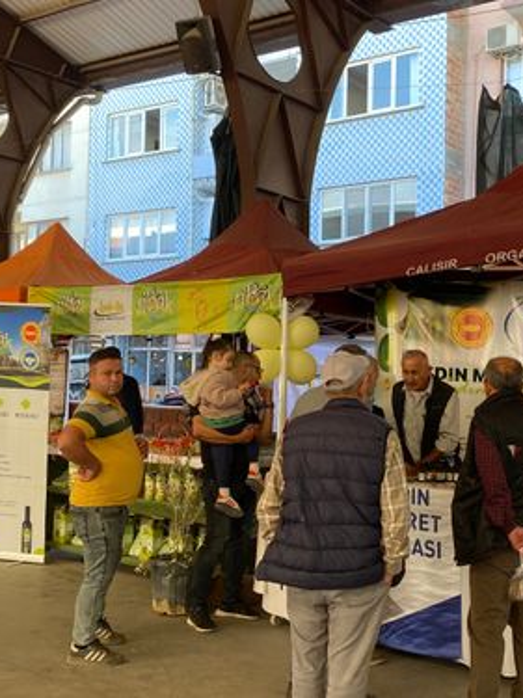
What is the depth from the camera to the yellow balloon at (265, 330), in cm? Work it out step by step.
Edge pixels: (244, 330), (281, 330)
Actual size across the line of sight ≈ 25.1 cm
Size in the image = 281 − 244 = 37 px
Focal length ≈ 900 px
Depth = focal length × actual size ÷ size in the image = 900 × 25.1 ÷ 37 = 610.5 cm
